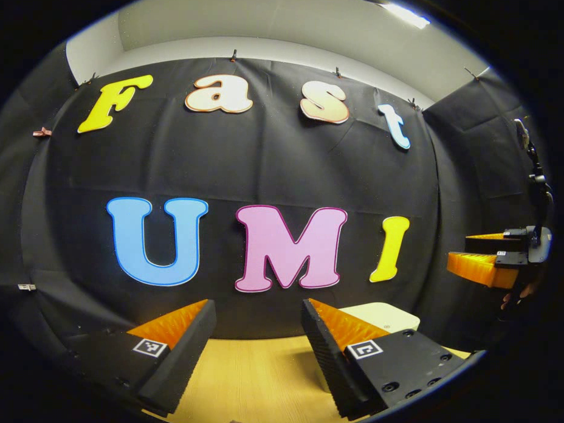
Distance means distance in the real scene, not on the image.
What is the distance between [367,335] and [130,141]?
2.392ft

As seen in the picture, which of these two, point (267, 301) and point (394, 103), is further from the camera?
point (394, 103)

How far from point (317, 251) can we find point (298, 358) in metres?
0.46

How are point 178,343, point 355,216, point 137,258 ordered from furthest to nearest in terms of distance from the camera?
1. point 355,216
2. point 137,258
3. point 178,343

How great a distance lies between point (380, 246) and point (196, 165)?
0.69 m

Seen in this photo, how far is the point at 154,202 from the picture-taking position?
1.534 ft

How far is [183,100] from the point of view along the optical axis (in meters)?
0.51

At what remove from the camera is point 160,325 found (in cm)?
8.0

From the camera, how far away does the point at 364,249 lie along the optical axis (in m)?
0.62

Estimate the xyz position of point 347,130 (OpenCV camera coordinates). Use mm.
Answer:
(246, -328, 624)

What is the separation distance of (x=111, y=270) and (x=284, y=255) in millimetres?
582

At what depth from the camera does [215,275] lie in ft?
1.73

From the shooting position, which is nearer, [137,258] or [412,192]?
[137,258]

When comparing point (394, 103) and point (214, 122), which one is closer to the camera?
point (214, 122)

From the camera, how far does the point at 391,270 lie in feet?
2.12

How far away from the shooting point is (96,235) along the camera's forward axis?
16.21 inches

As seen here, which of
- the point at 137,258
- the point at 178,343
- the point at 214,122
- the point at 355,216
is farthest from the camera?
the point at 355,216

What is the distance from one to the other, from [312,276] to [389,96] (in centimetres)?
96.8

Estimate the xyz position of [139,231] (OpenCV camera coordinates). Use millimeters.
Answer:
(-405, 63, 447)

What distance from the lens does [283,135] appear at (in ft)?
1.89

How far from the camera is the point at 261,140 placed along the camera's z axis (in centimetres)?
56.0

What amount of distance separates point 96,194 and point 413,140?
1.28 m

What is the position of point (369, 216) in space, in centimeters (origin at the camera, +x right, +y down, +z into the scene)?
(30.3, 1.6, 62.7)
